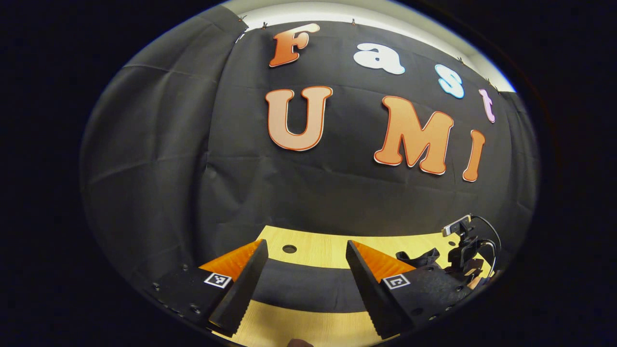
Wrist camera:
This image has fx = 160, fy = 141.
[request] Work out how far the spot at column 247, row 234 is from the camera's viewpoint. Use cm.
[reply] 76.0 centimetres.
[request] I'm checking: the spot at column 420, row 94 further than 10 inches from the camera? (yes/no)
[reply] Yes.
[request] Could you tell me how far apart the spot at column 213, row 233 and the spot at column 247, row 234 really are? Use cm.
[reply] 19.6 centimetres.
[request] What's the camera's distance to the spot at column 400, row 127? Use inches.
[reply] 19.5 inches.
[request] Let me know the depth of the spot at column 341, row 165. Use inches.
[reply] 23.8 inches.
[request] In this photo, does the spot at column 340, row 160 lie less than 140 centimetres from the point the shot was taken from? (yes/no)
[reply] Yes.
